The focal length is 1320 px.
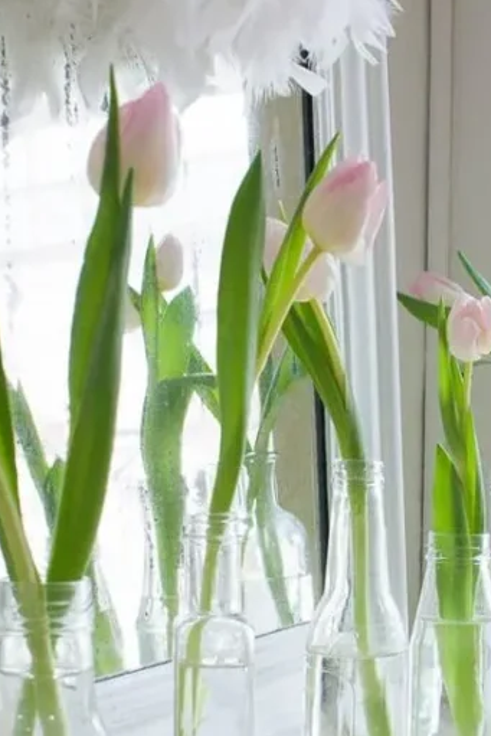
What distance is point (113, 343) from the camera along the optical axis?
1.57 ft

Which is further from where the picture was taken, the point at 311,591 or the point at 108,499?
the point at 311,591

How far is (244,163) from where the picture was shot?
2.81 ft

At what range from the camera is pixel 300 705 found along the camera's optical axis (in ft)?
2.80

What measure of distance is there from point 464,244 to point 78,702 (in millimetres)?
840

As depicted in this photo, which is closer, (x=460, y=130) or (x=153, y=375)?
(x=153, y=375)

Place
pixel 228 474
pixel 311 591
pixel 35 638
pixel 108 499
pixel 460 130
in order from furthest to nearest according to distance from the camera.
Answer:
pixel 460 130
pixel 311 591
pixel 108 499
pixel 228 474
pixel 35 638

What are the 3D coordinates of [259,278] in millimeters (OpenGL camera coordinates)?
(6, 37, -563)

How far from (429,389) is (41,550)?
622 mm

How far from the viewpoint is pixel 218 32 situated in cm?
74

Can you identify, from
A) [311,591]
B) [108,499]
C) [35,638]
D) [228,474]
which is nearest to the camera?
[35,638]

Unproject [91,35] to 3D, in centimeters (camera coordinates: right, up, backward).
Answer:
(-8, 17, -71)

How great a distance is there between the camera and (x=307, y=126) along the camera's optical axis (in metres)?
0.90

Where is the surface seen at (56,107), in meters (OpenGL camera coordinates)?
(-0.10, 0.13, -0.69)

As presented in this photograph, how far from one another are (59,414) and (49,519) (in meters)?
0.05

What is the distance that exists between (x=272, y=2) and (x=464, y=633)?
1.25 feet

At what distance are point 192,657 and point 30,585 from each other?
0.40 feet

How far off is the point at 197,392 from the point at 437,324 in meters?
0.19

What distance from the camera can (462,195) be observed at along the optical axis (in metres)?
1.25

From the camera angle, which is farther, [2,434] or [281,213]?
[281,213]

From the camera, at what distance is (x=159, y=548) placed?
0.76m

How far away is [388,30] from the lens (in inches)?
34.1

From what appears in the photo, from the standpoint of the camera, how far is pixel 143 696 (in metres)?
0.72
